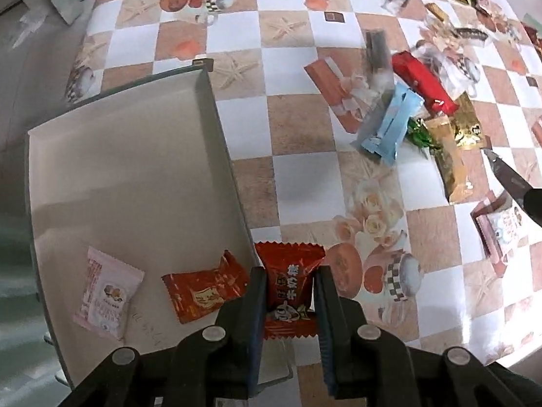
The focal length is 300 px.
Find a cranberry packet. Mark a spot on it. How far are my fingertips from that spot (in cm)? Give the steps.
Where the fingertips would meet: at (289, 278), depth: about 13.1 cm
Cranberry packet: at (289, 263), depth: about 11.1 cm
Ahead = object depth - fingertip depth = 11.1 - 13.1 = -2.0 cm
Right of the fingertips: about 0.0 cm
Down from the fingertips: about -1.1 cm
Total distance = sqrt(ahead^2 + right^2 + down^2) = sqrt((-2.0)^2 + 0.0^2 + (-1.1)^2) = 2.3 cm
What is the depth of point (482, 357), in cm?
25.0
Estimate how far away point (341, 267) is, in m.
0.257
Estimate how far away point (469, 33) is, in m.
0.329
